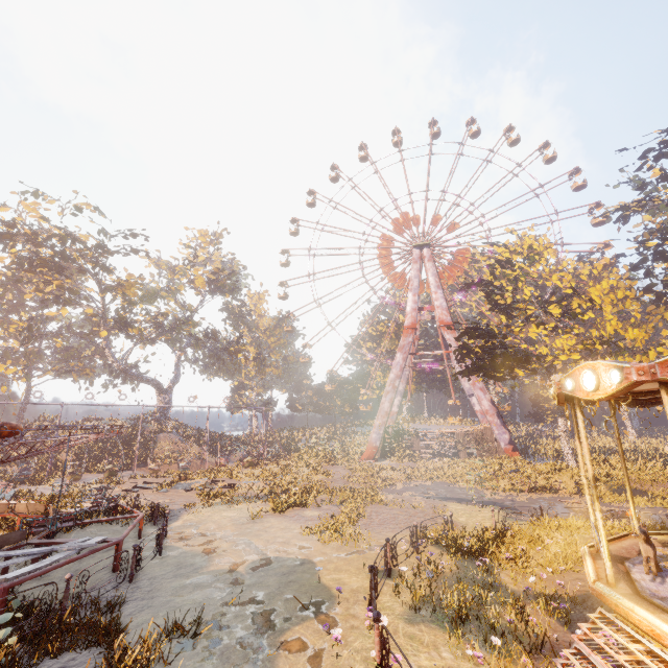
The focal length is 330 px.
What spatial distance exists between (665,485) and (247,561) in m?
25.2

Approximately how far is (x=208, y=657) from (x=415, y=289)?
1585 inches

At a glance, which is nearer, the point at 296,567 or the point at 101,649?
the point at 101,649

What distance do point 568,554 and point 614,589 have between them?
17.0 ft

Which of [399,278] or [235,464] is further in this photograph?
[399,278]

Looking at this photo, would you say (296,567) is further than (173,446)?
No

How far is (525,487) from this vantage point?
22938mm

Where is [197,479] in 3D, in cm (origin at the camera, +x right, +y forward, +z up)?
(-1034, 2534, -1105)

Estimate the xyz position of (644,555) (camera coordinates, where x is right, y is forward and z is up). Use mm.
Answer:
(5734, 6168, -4096)

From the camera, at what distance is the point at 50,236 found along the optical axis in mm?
31109

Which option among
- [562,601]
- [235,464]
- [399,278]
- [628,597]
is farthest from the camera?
[399,278]

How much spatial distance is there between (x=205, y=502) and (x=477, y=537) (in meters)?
13.3

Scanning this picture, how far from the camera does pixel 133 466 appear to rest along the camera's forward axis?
33688 mm

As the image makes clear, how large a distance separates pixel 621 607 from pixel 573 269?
199ft

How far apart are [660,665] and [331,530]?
30.9 feet

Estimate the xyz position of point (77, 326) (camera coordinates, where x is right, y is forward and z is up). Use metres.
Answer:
(-43.44, 56.62, 1.33)

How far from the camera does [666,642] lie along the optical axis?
4523 mm

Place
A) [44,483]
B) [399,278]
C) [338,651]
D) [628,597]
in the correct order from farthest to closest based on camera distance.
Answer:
[399,278]
[44,483]
[338,651]
[628,597]

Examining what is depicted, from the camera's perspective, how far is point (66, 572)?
34.5ft

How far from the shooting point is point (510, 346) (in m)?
26.5

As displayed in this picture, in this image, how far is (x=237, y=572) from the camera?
9.78 meters

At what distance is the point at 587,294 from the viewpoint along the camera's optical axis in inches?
894

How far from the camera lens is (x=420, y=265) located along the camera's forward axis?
4409cm
